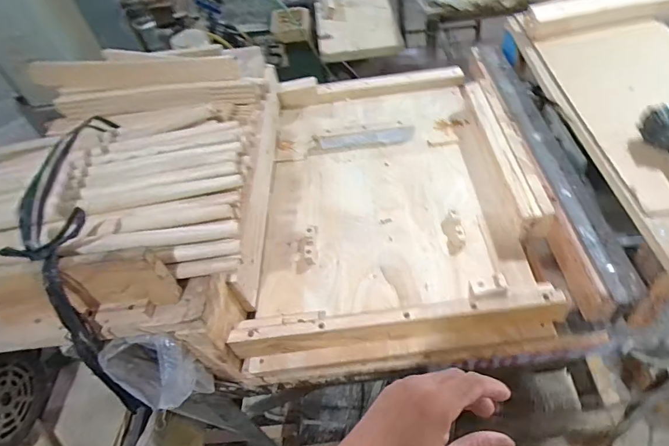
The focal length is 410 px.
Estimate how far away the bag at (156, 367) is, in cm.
58.6
